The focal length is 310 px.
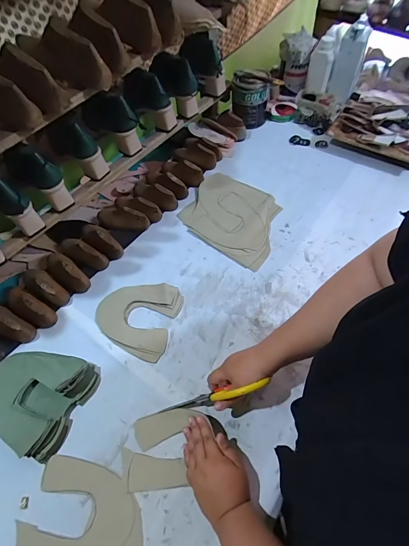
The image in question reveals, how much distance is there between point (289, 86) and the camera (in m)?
1.06

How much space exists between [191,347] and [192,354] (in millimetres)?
14

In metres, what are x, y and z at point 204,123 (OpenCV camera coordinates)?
(-0.001, -0.466, 0.989)

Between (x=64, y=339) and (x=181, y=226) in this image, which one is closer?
(x=64, y=339)

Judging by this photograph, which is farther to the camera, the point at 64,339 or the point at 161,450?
the point at 64,339

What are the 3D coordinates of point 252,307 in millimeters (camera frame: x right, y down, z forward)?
(105, 74, 678)

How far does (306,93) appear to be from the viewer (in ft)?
3.38

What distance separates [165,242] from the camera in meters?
0.79

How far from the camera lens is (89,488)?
1.714 feet

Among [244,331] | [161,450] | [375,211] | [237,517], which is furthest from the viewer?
[375,211]

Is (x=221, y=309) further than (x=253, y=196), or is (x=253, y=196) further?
(x=253, y=196)

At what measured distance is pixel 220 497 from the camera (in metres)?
0.45

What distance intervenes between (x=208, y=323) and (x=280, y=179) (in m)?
0.47

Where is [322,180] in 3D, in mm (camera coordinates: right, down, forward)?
(327, -257, 865)

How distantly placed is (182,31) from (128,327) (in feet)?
2.12

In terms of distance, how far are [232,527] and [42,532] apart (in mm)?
315

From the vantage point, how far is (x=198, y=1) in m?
0.73

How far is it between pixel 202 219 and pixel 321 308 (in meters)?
0.44

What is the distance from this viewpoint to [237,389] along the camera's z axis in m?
0.49

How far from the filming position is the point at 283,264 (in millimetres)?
731

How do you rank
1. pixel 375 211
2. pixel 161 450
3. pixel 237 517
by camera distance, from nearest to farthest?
1. pixel 237 517
2. pixel 161 450
3. pixel 375 211

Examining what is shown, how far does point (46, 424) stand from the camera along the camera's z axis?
55.1cm

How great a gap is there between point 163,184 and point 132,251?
7.58 inches
